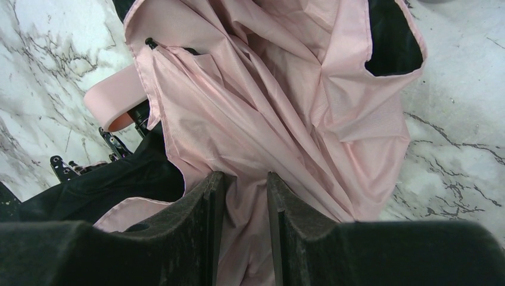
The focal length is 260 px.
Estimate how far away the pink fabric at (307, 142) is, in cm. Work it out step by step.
Real size ≈ 12.6 cm
Endpoints: (165, 142), (408, 142)
Size in pixels = 408 − 165 = 243 px
Depth = focal length × real size ÷ size in pixels = 260 × 12.6 ÷ 243 = 13.5 cm
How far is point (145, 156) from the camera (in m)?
0.136
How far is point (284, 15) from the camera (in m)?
0.137
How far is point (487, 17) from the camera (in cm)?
11.5
